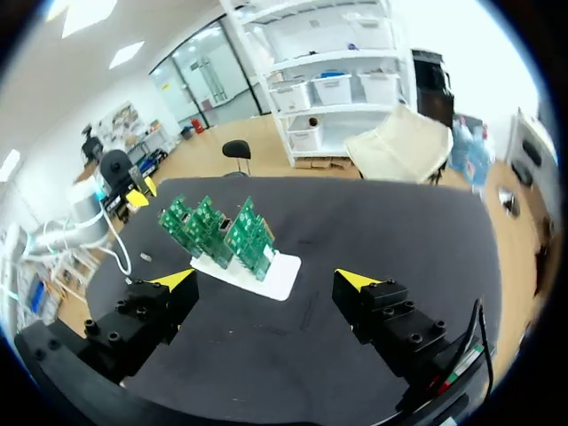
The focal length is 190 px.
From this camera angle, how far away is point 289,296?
0.266 meters

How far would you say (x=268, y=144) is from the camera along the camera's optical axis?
234.7cm

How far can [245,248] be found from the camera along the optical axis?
0.225 m

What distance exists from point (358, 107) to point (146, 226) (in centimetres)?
143.9

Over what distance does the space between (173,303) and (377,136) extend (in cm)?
127.7

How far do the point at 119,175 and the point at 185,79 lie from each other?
14.005 ft

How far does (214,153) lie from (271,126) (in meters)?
0.986

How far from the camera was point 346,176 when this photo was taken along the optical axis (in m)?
1.501

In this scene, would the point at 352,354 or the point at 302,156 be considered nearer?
the point at 352,354

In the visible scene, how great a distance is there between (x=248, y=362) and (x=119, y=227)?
2.952 meters

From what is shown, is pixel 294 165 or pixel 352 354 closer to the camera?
pixel 352 354

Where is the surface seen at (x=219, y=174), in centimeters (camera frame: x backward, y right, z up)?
(-219.3, -63.3, 39.5)

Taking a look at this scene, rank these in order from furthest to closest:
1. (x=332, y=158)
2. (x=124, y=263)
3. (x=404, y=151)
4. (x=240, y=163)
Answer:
1. (x=240, y=163)
2. (x=332, y=158)
3. (x=404, y=151)
4. (x=124, y=263)

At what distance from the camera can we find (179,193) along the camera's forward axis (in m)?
0.624

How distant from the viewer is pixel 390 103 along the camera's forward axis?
97.7cm

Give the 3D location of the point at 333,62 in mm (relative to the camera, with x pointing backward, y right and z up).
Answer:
(-1257, 555, 1310)

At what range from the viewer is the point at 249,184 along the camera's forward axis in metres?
0.512

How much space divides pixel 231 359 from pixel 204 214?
0.760 feet

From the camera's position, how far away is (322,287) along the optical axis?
26.0 centimetres

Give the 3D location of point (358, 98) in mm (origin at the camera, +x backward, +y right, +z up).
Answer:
(-1160, 664, 833)

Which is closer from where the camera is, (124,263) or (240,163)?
(124,263)

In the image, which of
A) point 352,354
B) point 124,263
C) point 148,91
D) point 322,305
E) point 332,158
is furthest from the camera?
point 148,91

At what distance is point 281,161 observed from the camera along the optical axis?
1.963m
